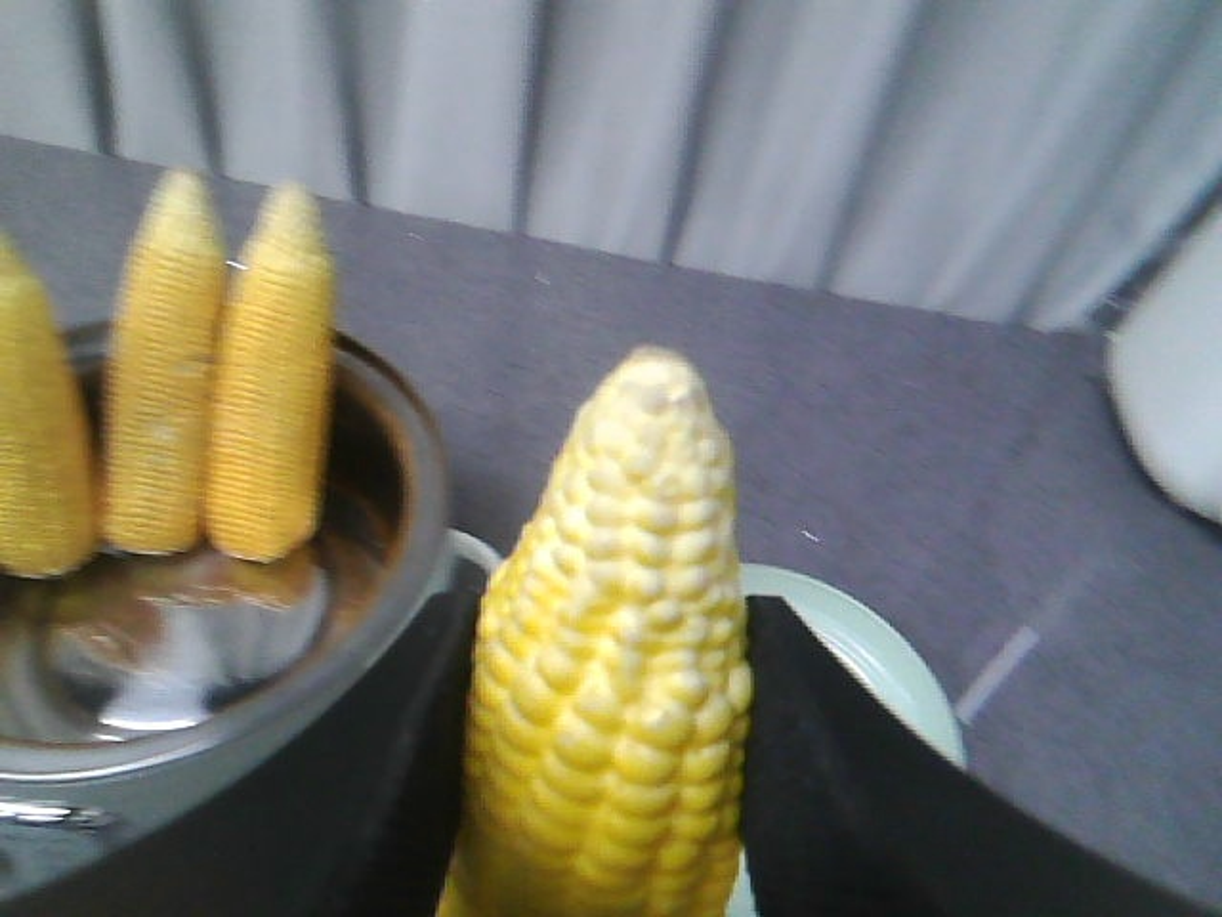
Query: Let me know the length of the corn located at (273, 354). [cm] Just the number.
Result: 17.4
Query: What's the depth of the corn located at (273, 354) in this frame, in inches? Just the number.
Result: 16.5
